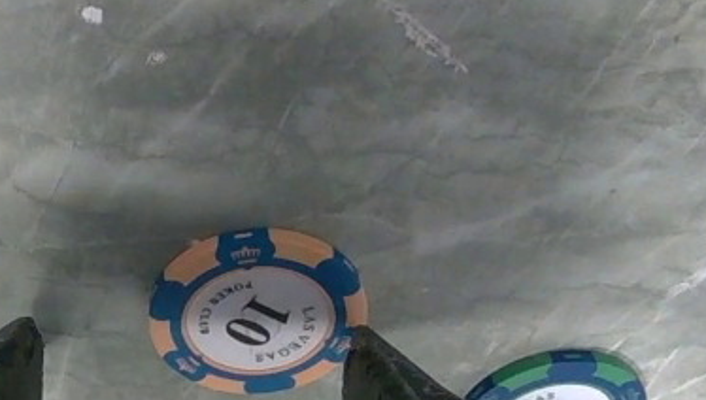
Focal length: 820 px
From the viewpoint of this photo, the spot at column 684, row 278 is 16cm away.
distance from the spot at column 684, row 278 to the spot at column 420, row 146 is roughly 6cm
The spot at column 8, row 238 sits 13cm from the camera.
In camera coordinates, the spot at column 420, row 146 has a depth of 13cm.
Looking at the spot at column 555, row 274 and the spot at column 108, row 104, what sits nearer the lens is the spot at column 108, row 104.
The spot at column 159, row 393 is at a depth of 16cm.
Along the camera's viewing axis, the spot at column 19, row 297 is 14cm out.
